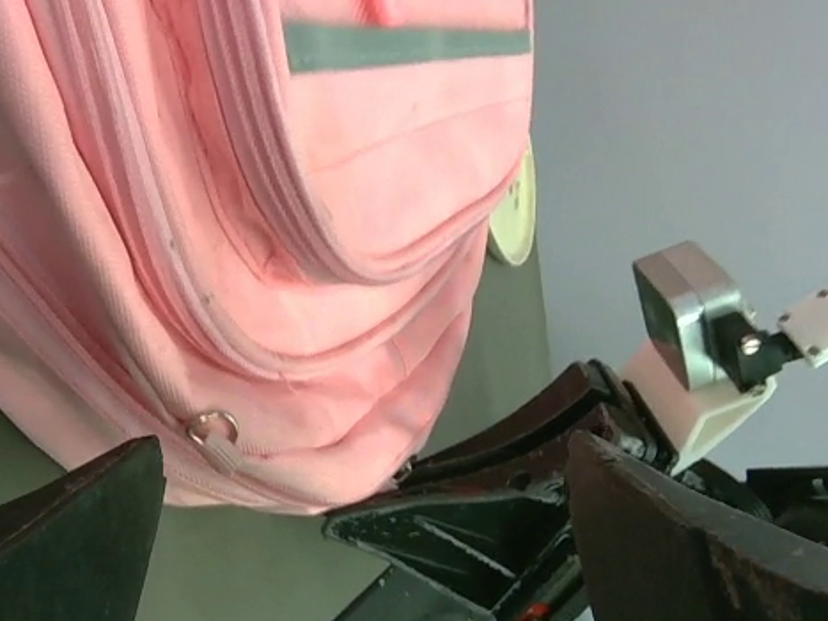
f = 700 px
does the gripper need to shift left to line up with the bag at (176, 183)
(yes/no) yes
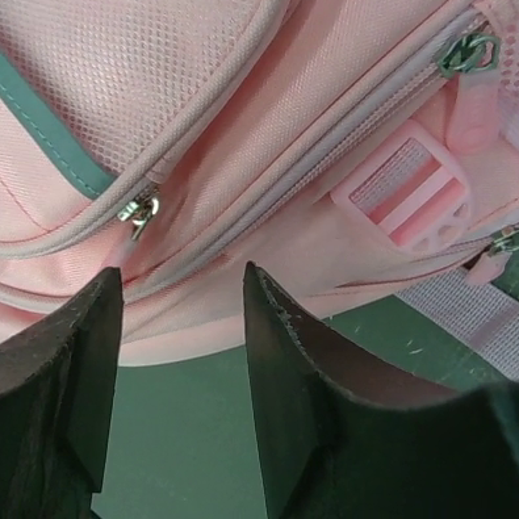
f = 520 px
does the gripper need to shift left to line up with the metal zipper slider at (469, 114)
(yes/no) no
